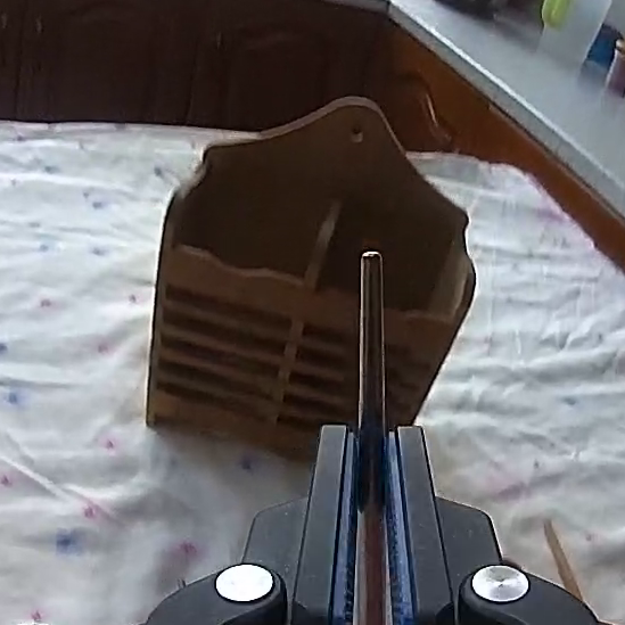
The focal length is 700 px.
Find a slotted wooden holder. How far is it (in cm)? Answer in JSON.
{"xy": [263, 237], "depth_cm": 37.1}
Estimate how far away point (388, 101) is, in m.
1.367
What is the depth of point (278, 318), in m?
0.331
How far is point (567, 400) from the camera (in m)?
0.500
